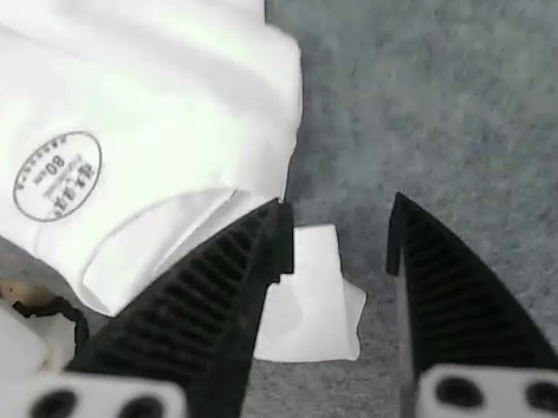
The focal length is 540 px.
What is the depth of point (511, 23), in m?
0.168
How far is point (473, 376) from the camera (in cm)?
7.7
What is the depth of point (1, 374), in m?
0.211
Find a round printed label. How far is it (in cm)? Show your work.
Position in the image: (57, 177)
Opposite edges: (22, 213), (96, 139)
Size in pixels = √((96 - 22)² + (213 - 139)²) = 105 px
Actual size ≈ 4.0 cm
Distance = focal length × actual size / size in pixels = 540 × 4.0 / 105 = 20.6 cm
